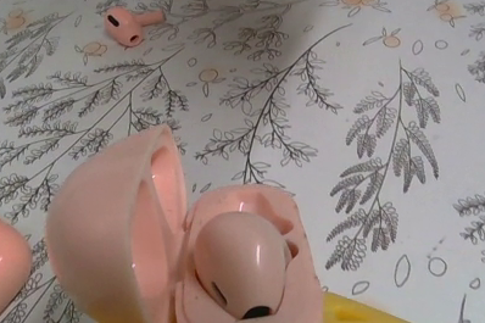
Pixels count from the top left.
Input: Is there a loose earbud in this image? Return a boolean.
Output: true
Input: From where this photo was taken, how far away is the table at (483, 154)? Measure in mm. Leave out the unit. Not visible? Then just say 'absent'.
Output: 179
Input: Give a pixel on a seated earbud, and its distance along the optical axis in mm. Not visible? Then just say 'absent'.
Output: (243, 265), 61 mm
Input: Give the pixel coordinates of the open case. Not visible? Then just say 'absent'.
Output: (198, 278)
